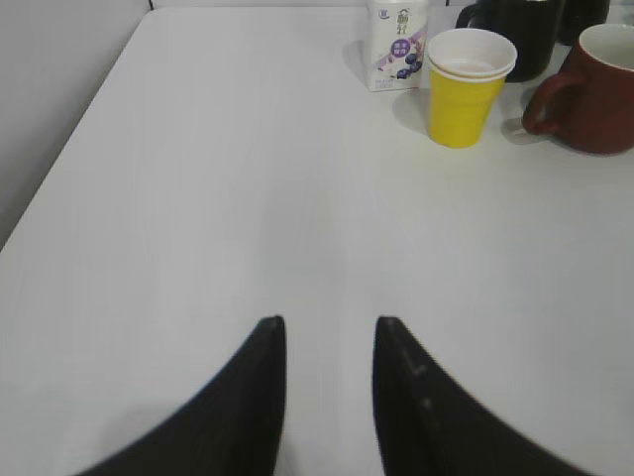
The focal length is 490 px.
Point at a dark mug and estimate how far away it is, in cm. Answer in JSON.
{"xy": [586, 101], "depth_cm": 41.0}
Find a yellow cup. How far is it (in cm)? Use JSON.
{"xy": [472, 59], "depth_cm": 43.4}
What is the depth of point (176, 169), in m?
0.435
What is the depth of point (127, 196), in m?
0.413
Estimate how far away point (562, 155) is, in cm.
43.6
